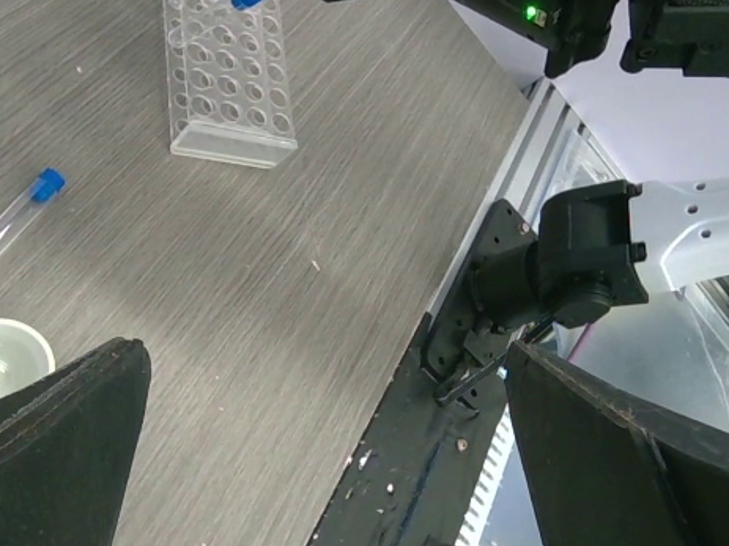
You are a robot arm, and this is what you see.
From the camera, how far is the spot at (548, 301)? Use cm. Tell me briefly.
Estimated at 45.1cm.
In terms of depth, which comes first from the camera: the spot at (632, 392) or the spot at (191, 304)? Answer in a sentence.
That's the spot at (191, 304).
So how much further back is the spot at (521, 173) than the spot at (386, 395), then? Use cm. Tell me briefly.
Estimated 18.5cm.
